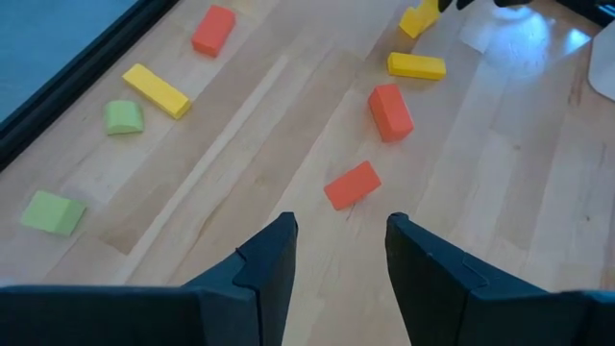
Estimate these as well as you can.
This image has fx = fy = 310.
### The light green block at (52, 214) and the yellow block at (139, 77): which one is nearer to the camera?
The light green block.

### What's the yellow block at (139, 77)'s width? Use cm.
3 cm.

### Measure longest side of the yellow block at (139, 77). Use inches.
3 in.

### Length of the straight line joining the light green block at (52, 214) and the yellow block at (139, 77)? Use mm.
161 mm.

